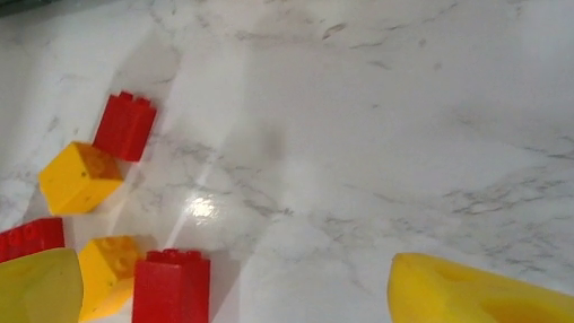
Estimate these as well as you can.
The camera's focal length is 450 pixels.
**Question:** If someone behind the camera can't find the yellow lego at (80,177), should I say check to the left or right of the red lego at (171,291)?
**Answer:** left

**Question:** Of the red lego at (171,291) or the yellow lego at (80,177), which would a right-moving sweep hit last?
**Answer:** the red lego

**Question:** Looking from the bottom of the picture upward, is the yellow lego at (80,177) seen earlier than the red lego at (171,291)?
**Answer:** no

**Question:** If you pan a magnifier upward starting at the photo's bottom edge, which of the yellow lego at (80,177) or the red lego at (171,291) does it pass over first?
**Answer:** the red lego

